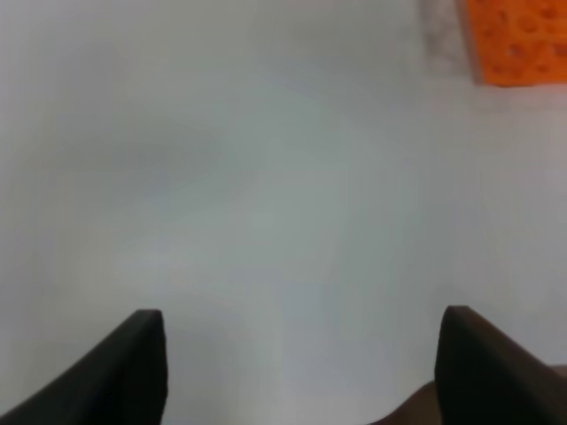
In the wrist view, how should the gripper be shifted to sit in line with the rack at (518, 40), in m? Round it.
About 0.16 m right and 0.04 m up.
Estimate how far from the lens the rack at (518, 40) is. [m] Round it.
Close to 0.38 m.
